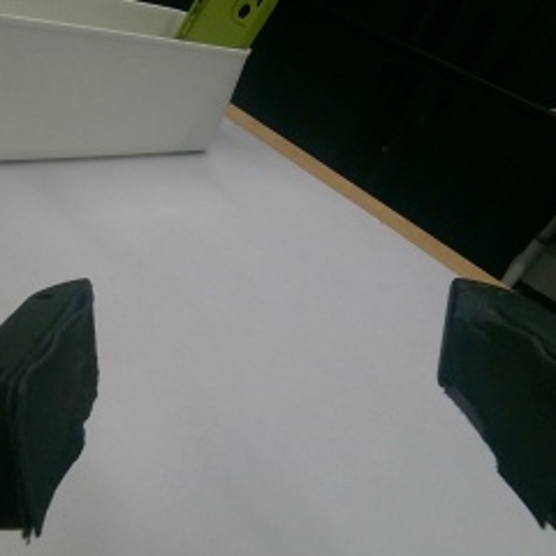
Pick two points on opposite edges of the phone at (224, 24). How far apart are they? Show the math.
True size ≈ 6.9 cm
Edges: (181, 24), (262, 24)
Size in pixels = 262 - 181 = 81 px
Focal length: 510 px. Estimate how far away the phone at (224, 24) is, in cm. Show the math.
Depth = focal length · true size / size in pixels = 510 · 6.9 / 81 = 43.4 cm
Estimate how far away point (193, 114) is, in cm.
41.1
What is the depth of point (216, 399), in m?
0.233
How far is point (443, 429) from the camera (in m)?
0.265
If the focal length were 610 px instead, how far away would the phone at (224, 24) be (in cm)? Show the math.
Depth = focal length · true size / size in pixels = 610 · 6.9 / 81 = 52.0 cm
